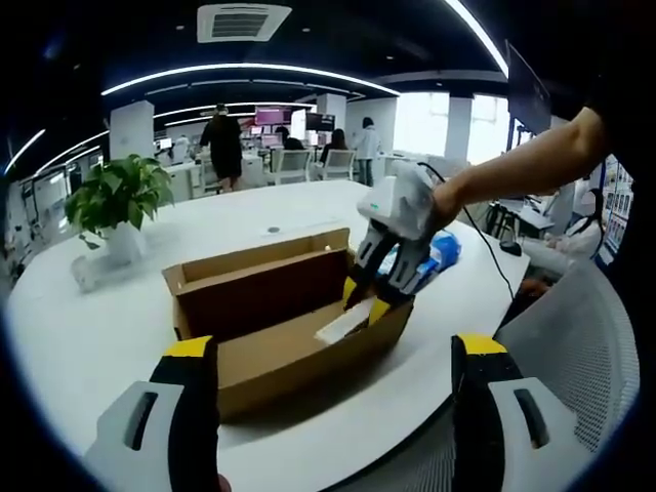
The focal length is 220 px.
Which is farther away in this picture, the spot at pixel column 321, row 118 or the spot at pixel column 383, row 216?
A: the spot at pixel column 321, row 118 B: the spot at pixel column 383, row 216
A
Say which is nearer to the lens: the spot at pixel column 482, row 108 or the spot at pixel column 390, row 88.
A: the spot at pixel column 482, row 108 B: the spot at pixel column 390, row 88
A
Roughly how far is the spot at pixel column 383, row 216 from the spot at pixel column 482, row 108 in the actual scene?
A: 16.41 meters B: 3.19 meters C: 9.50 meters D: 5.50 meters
D
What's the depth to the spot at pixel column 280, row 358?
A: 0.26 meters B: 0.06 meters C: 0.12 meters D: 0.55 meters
A
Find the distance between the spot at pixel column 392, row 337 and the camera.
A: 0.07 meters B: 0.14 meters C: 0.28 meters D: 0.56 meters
C
